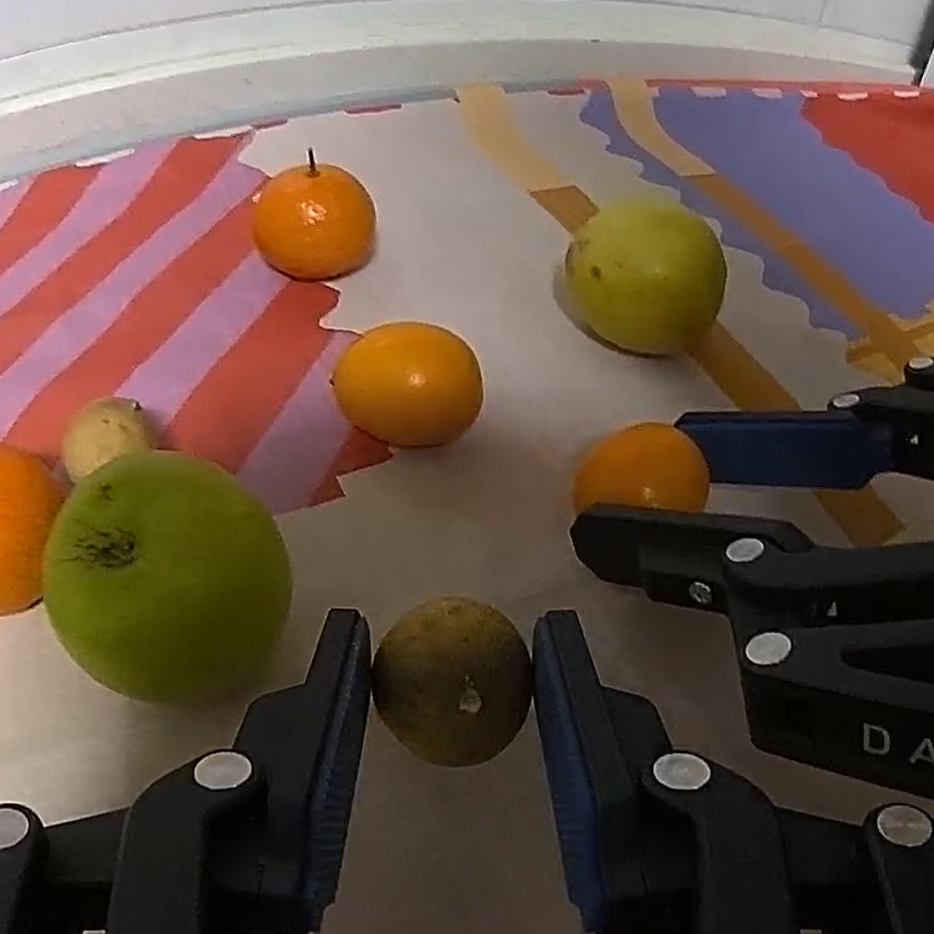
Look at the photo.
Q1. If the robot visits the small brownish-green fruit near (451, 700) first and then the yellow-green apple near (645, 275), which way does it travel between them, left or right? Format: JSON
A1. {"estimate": "right"}

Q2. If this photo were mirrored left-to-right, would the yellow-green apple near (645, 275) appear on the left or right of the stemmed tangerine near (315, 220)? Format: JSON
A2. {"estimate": "left"}

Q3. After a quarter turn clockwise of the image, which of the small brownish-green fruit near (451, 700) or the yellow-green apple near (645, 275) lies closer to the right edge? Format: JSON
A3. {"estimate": "the yellow-green apple"}

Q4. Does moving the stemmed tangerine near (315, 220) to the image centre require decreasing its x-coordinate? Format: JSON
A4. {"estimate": "no"}

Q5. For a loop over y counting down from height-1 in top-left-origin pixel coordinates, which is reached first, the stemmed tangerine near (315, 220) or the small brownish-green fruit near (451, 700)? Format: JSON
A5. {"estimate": "the small brownish-green fruit"}

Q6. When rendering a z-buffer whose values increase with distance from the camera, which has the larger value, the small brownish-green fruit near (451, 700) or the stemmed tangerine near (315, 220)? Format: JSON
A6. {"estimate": "the stemmed tangerine"}

